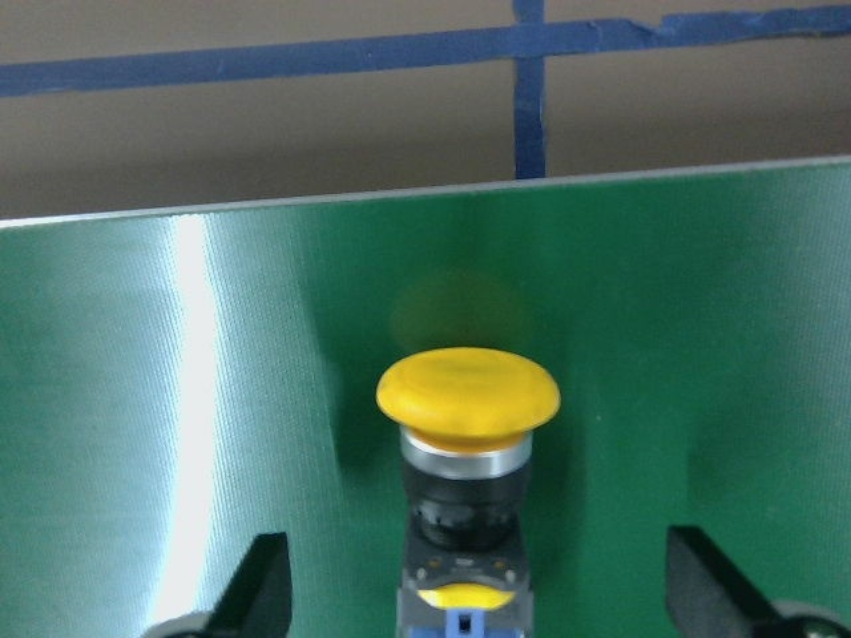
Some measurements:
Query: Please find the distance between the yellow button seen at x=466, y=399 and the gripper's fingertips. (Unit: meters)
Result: Estimated at 0.049 m.
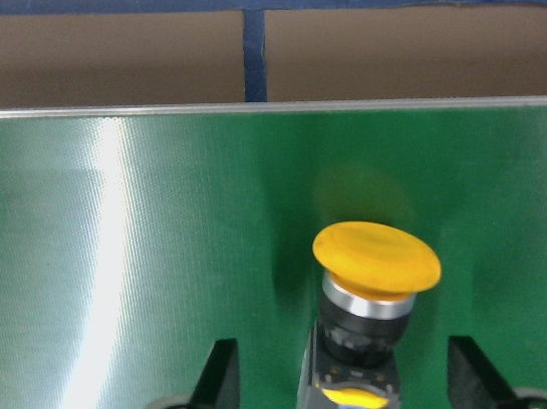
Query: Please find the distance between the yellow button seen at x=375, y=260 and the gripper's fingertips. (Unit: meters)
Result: Estimated at 0.041 m.
